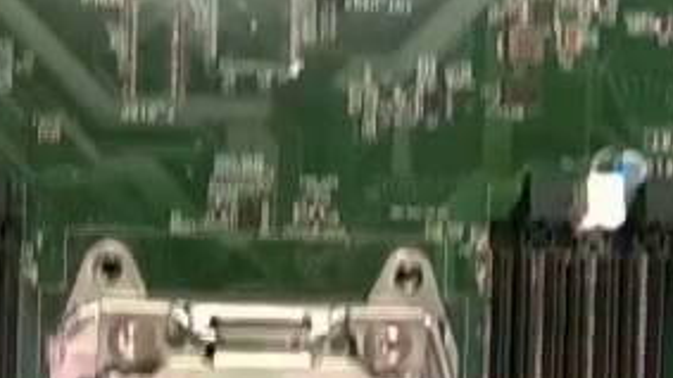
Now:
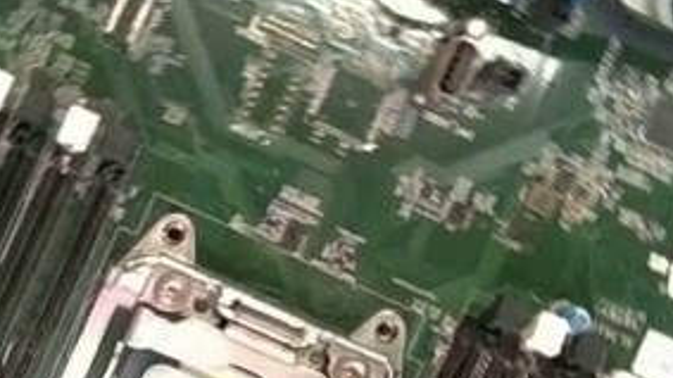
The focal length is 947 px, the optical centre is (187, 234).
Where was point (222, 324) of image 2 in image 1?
[208, 352]
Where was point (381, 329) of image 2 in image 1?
[401, 277]
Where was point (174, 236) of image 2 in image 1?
[110, 271]
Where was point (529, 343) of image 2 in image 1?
[585, 221]
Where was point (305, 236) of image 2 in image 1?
[265, 205]
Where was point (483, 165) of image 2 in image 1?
[440, 32]
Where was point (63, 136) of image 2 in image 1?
out of view
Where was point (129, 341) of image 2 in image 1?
out of view
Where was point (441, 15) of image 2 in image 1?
out of view
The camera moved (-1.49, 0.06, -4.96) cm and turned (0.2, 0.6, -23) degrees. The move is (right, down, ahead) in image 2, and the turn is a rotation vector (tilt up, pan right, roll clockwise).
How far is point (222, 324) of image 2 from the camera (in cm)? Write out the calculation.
Match in image 1: (208, 352)
Lens distortion: small
Without the rotation = (208, 352) rotated by (-0.2, -0.6, 23) degrees = (150, 352)
Disparity in x = 150 − 222 = -72 px
Pixels from centre = 150 − 187 = -37 px
Depth = (focal length × move right − pixels from centre × move ahead) ÷ disparity = (947 × (-1.49) − (-37) × (-4.96)) ÷ (-72) = (-1411.03 − 183.52) ÷ (-72) = -1594.55 ÷ (-72) = 22.1 cm
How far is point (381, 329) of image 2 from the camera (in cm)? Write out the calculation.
Match in image 1: (401, 277)
Lens distortion: small
Without the rotation = (401, 277) rotated by (-0.2, -0.6, 23) degrees = (357, 358)
Disparity in y = 358 − 329 = 29 px
Pixels from centre = 358 − 234 = 124 px
Depth = (focal length × move down − pixels from centre × move ahead) ÷ disparity = (947 × 0.06 − 124 × (-4.96)) ÷ 29 = (56.82 − (-615.04)) ÷ 29 = 671.86 ÷ 29 = 23.2 cm
